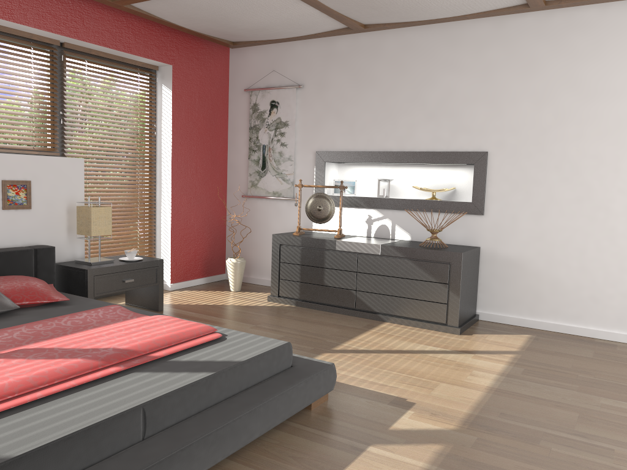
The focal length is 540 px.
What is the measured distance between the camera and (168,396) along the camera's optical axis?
1950mm

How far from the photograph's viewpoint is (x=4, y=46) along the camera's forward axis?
12.7ft

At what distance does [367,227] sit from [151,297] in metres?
1.97

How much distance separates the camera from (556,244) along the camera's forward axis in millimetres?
4136

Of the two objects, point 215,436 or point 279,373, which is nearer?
point 215,436

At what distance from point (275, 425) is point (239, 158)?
12.4ft

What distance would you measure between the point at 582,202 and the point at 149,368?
3.32 m

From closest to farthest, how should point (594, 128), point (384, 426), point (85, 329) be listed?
point (384, 426), point (85, 329), point (594, 128)

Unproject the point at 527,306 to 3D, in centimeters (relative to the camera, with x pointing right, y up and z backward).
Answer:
(168, -56, -427)

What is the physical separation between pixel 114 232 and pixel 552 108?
376cm

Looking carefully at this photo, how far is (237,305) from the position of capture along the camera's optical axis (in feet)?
15.4

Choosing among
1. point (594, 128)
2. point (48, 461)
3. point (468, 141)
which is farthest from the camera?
point (468, 141)

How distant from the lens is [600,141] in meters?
3.94

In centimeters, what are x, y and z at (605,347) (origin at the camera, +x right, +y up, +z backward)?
(205, -79, -380)

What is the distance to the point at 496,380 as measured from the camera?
10.1ft

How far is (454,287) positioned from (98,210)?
267cm

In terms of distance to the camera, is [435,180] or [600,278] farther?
[435,180]

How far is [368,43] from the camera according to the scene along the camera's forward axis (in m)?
4.82

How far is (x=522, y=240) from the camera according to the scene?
4257 mm

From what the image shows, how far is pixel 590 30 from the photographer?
392 cm

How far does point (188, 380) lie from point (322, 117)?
3507mm

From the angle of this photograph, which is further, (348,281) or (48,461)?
(348,281)

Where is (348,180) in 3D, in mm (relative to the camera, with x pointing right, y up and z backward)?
(329, 522, -5170)
